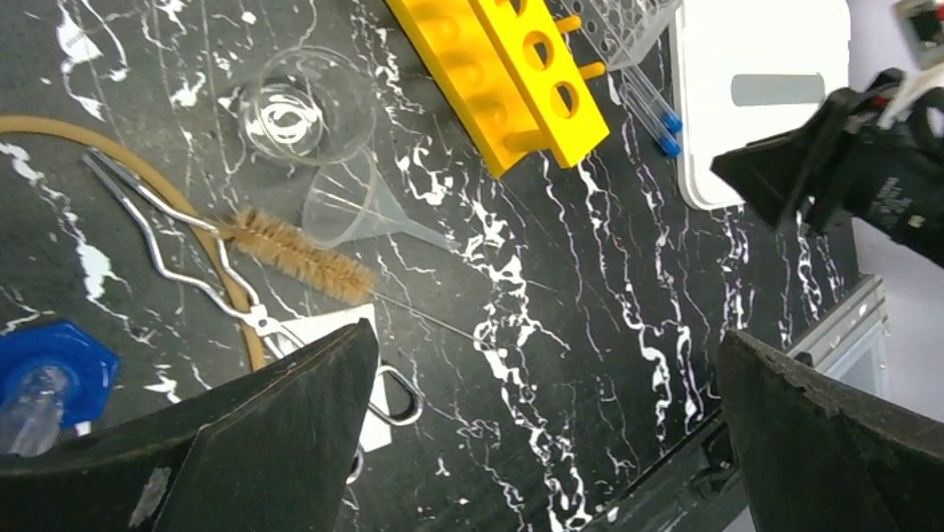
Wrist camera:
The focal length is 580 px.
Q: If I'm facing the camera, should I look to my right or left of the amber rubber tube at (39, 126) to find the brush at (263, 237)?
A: Left.
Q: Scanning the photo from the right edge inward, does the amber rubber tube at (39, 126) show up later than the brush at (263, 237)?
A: Yes.
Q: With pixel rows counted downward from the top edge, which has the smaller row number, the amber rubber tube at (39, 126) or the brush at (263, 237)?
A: The amber rubber tube.
